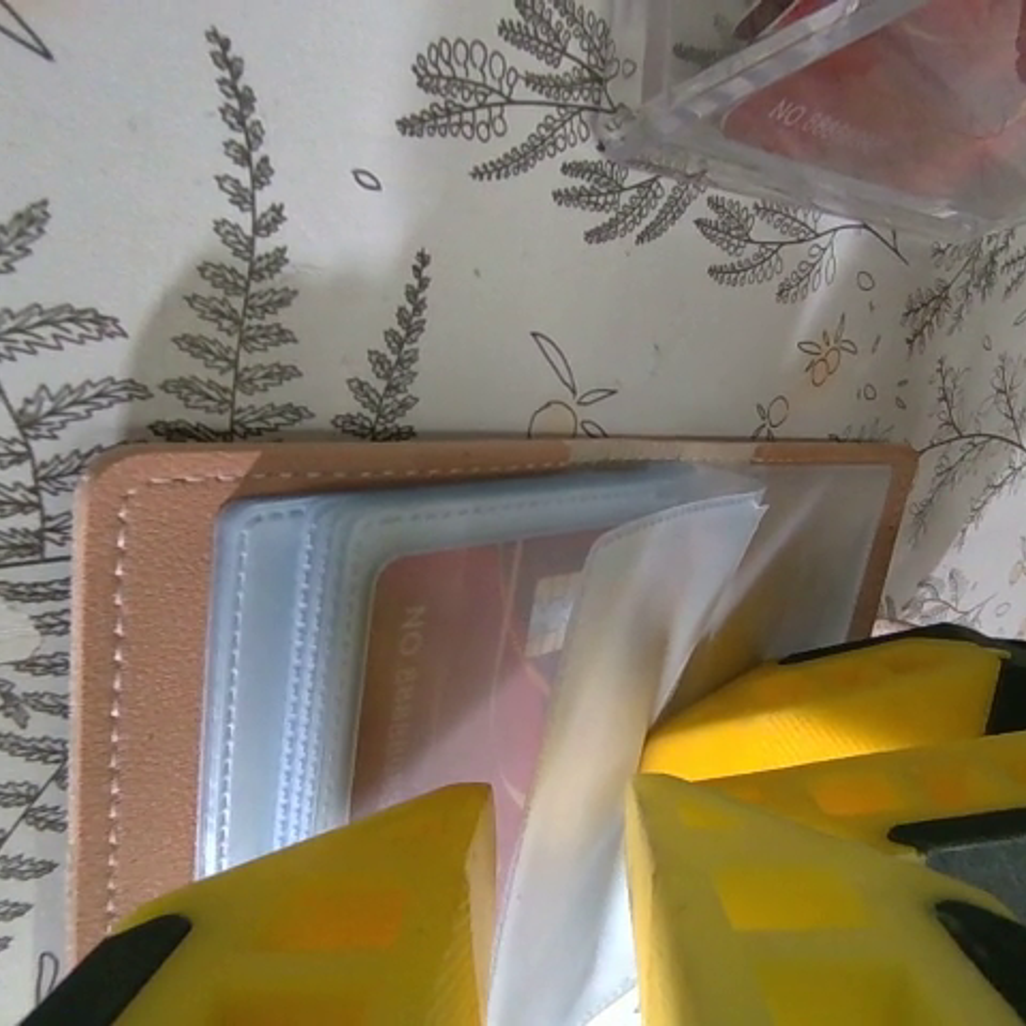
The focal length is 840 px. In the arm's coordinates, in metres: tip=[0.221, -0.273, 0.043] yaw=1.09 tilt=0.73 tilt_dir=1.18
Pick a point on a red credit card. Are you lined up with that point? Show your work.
Red credit card: pixel (469, 620)
Going straight down, the gripper lands at: (468, 746)
Gap right in the image ≈ 0.001 m
Gap up in the image ≈ 0.017 m
Image right, in the arm's axes = (cos(yaw), sin(yaw)) = (cos(1.09), sin(1.09)) = (0.462, 0.887)
Image up, in the arm's axes = (-sin(yaw), cos(yaw)) = (-0.887, 0.462)
Move = gap right × image right + gap up × image up = 0.001 × (0.462, 0.887) + 0.017 × (-0.887, 0.462) = (-0.015, 0.009) m
New position = tip + move = (0.221, -0.273) + (-0.015, 0.009) = (0.206, -0.264) m
Distance to move = √((-0.015)² + 0.009²) = 0.017 m
Lined up (within 0.02 m)? 0.017 < 0.02, so yes
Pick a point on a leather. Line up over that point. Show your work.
Leather: pixel (150, 501)
Going straight down, the gripper lands at: (468, 746)
Gap right in the image ≈ -0.029 m
Gap up in the image ≈ 0.039 m
Image right, in the arm's axes = (cos(yaw), sin(yaw)) = (cos(1.09), sin(1.09)) = (0.462, 0.887)
Image up, in the arm's axes = (-sin(yaw), cos(yaw)) = (-0.887, 0.462)
Move = gap right × image right + gap up × image up = -0.029 × (0.462, 0.887) + 0.039 × (-0.887, 0.462) = (-0.048, -0.008) m
New position = tip + move = (0.221, -0.273) + (-0.048, -0.008) = (0.173, -0.281) m
Distance to move = √((-0.048)² + (-0.008)²) = 0.049 m
Lined up already (within 0.02 m)? 0.049 ≥ 0.02, so no
